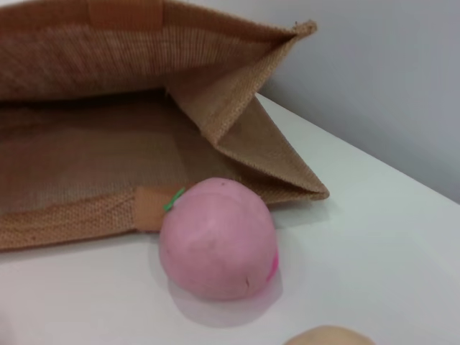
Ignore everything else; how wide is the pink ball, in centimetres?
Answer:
6.1
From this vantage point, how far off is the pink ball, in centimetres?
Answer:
20.9
